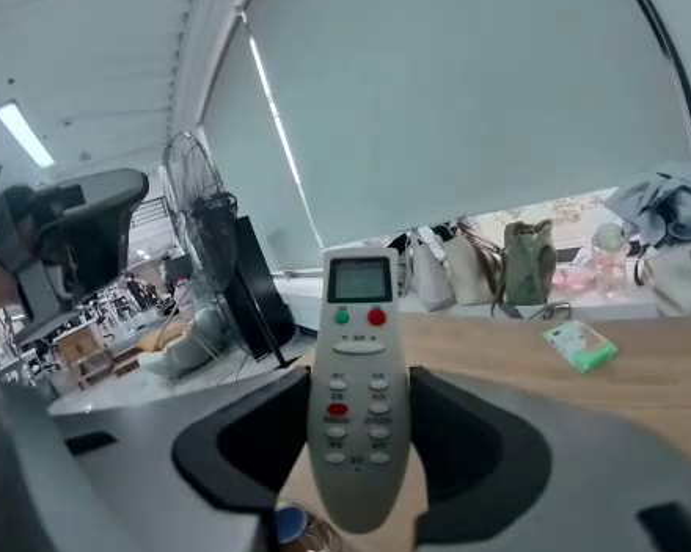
Distance of the spot at x=561, y=350 from the lens?
Answer: around 0.31 metres
depth of the spot at x=285, y=220
Answer: around 1.76 metres
Distance of the spot at x=318, y=68 from the lens?
Answer: around 0.94 metres
Given the spot at x=281, y=104 and the spot at x=184, y=370, return the one closer to the camera.
Answer: the spot at x=281, y=104
At what distance from the camera does the spot at x=239, y=94 appear?
Answer: around 1.55 metres
Work out how far the spot at x=226, y=127 is from the camera's viewpoint.
Answer: around 1.93 metres
Next, the distance between the spot at x=285, y=220 and the spot at x=239, y=94.
Answer: around 1.16 metres
Give me the direct distance from the spot at x=184, y=370 to the spot at x=561, y=350.
Answer: around 2.45 metres
